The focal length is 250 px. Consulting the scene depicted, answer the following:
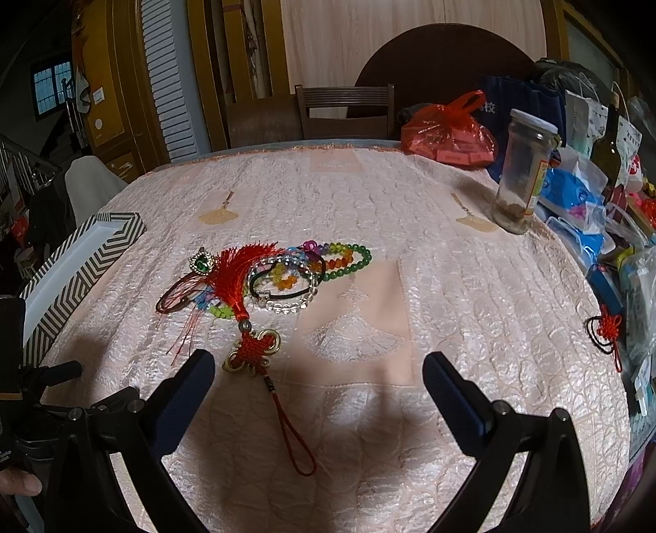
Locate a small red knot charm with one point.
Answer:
(607, 332)

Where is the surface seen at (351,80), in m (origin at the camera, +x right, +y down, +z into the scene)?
(0.163, -0.933, 0.885)

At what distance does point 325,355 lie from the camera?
18.5 cm

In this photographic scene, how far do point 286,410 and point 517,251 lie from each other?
0.325 meters

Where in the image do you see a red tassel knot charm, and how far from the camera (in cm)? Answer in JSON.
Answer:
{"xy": [232, 276], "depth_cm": 22.5}

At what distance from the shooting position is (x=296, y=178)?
423mm

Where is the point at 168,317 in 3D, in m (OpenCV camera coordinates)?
(-0.150, 0.037, 0.220)

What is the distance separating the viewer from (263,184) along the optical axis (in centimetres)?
41.9

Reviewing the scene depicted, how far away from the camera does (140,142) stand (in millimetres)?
912

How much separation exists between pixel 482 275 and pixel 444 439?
0.178 meters

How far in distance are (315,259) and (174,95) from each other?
1257mm

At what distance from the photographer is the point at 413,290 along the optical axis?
22.1 centimetres

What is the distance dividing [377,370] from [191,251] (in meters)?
0.261

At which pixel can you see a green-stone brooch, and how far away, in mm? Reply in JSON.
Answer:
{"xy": [201, 263], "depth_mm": 275}

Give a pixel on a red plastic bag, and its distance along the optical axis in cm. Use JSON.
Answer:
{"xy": [447, 131], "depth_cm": 41.1}

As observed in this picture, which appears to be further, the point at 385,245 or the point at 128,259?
the point at 128,259

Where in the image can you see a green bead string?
(354,266)

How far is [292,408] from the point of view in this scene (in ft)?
0.514

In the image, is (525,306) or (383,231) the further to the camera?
(383,231)

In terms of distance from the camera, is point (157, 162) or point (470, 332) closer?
point (470, 332)

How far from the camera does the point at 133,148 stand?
0.912 meters

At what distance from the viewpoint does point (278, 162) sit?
19.41 inches

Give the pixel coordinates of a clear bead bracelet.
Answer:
(287, 306)
